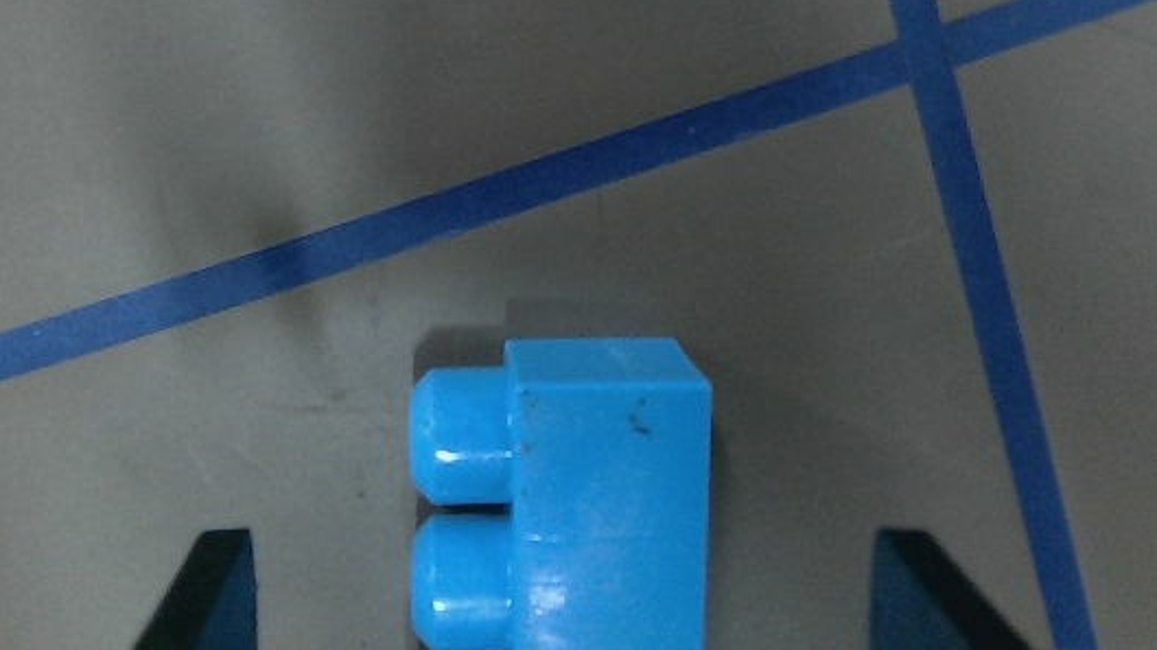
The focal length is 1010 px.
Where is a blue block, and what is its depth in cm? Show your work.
Location: (565, 594)
Opposite edges: (427, 521), (707, 521)
Size in the image = 707 - 427 = 280 px
Physical size: about 5.6 cm
Depth = focal length * physical size / size in the image = 1010 * 5.6 / 280 = 20.2 cm
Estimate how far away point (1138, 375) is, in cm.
22.6
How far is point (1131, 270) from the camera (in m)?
0.223
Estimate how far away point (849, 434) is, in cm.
22.4
